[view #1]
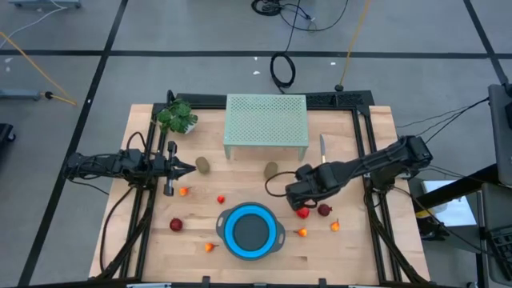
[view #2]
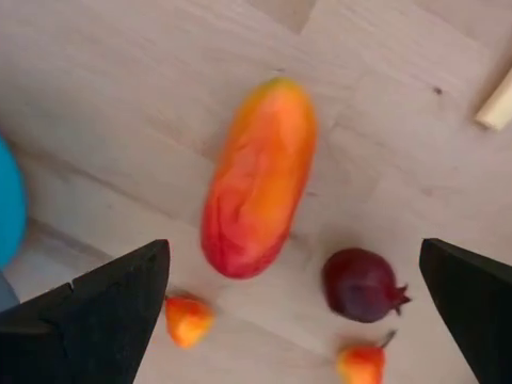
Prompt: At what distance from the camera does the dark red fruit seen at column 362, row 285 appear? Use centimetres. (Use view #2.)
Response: 20.6 cm.

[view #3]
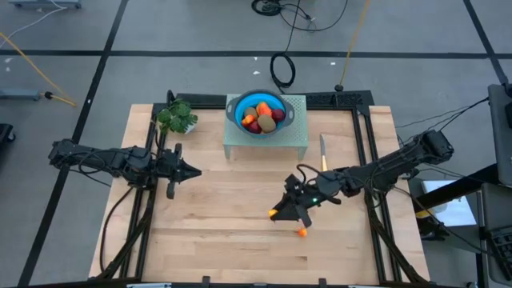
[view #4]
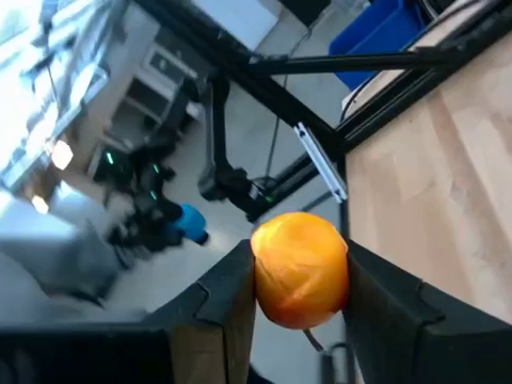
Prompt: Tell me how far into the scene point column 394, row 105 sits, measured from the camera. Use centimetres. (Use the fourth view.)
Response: 55.5 cm.

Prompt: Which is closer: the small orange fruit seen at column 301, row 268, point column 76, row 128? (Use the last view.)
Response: The small orange fruit seen at column 301, row 268.

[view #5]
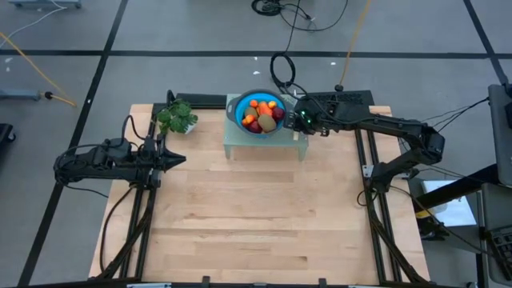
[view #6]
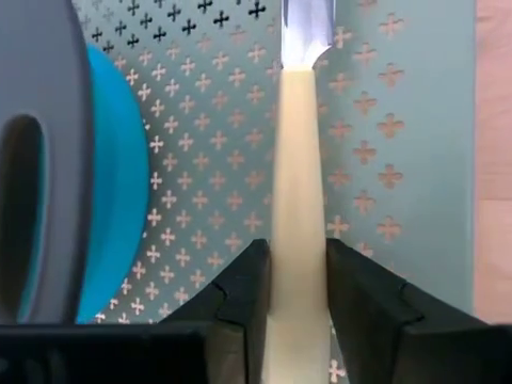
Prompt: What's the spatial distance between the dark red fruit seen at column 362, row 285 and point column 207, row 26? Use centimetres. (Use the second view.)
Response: 18.2 cm.

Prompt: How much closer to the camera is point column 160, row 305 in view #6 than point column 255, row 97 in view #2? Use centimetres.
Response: 3.3 cm.

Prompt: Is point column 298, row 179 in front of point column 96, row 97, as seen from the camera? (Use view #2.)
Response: Yes.

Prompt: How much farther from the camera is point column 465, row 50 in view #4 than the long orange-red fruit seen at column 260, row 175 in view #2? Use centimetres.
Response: 30.3 cm.

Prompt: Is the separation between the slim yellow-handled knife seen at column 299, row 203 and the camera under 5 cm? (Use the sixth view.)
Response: No.

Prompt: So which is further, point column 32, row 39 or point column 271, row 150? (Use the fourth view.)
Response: Point column 32, row 39.

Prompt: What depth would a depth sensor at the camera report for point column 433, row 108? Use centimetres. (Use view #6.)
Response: 10.1 cm.

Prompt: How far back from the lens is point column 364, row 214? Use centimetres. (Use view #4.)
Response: 49.7 cm.

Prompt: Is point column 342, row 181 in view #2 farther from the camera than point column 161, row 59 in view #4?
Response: No.

